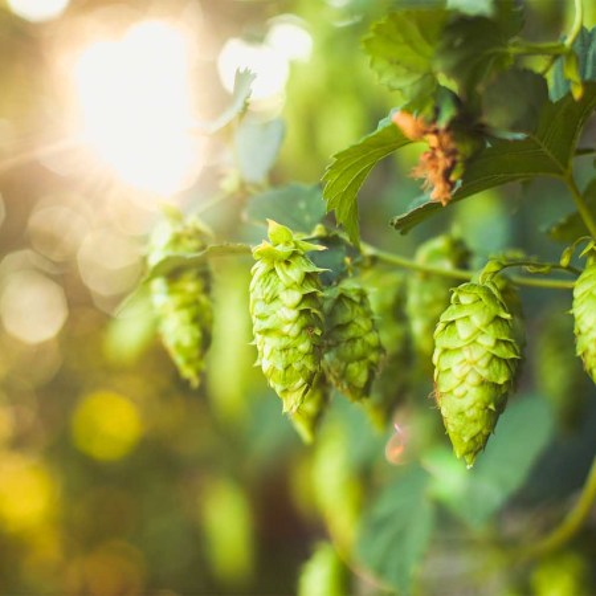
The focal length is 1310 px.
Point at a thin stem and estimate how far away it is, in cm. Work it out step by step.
Pixel: (460, 272)
Edges: (364, 253), (571, 288)
Size in the image = √((571 − 364)² + (288 − 253)²) = 210 px
Actual size ≈ 5.9 cm
Distance from the camera = focal length × actual size / size in the image = 1310 × 5.9 / 210 = 36.8 cm
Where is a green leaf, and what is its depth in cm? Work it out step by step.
Pixel: (494, 462)
Edges: (448, 507), (548, 409)
Size in the image = √((548 − 448)² + (507 − 409)²) = 140 px
Actual size ≈ 5.4 cm
Distance from the camera = focal length × actual size / size in the image = 1310 × 5.4 / 140 = 50.5 cm
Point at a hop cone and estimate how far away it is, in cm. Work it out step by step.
Pixel: (286, 314)
Edges: (281, 225), (293, 411)
Size in the image = √((293 − 281)² + (411 − 225)²) = 186 px
Actual size ≈ 4.5 cm
Distance from the camera = focal length × actual size / size in the image = 1310 × 4.5 / 186 = 31.7 cm
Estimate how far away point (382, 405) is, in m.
0.385
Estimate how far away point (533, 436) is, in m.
0.502
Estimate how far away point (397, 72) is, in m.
0.304
